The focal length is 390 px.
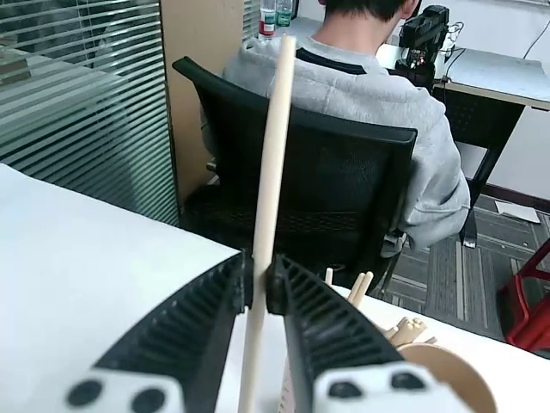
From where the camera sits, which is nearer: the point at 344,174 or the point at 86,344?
the point at 86,344

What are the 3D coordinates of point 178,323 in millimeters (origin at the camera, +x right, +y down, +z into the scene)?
(-26, 29, 95)

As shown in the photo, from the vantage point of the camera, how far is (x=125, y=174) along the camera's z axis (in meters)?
1.13

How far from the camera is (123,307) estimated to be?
48.5 cm

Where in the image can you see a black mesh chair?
[344, 188]

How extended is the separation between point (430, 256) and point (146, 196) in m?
1.16

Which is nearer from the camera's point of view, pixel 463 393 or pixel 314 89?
pixel 463 393

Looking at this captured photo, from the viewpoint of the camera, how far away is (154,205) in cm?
129.8

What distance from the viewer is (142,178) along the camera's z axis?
1.20 m

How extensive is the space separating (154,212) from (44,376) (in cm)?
93.6

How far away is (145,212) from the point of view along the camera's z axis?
1.27m

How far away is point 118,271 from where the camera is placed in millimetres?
528

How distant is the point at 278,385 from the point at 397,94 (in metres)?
0.49

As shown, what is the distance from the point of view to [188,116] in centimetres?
123.0

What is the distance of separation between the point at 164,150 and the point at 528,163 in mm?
1796

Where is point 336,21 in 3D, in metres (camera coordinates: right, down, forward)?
(0.096, -0.329, 0.691)

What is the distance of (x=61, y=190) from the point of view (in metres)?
0.65

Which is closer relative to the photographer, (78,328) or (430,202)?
(78,328)
